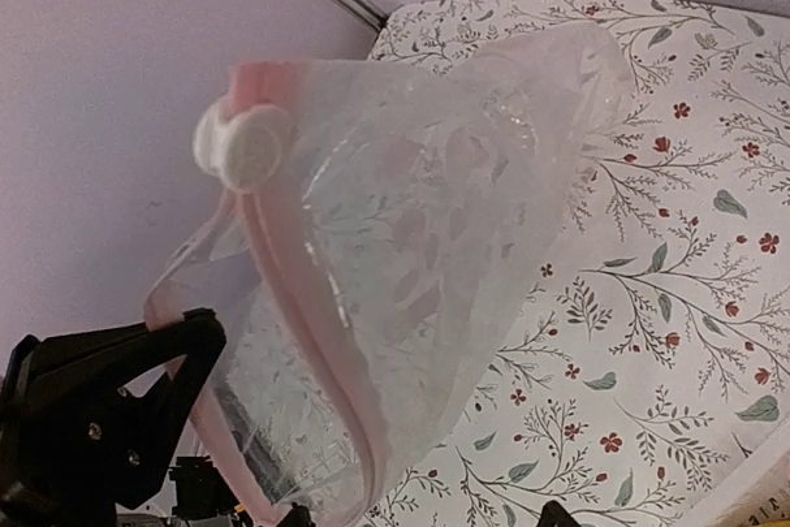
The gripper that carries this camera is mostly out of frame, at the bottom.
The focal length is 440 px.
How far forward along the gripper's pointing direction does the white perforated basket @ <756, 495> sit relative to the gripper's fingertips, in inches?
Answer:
3.4in.
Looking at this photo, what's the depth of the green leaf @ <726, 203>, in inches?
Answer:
11.4in.
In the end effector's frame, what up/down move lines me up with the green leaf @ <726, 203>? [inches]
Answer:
Up 1.3in.
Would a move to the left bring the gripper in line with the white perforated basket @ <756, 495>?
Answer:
No.
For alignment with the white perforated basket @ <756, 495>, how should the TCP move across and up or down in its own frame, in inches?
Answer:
Right 9.5in / down 5.4in.
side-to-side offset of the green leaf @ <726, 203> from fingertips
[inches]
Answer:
Right 9.6in.
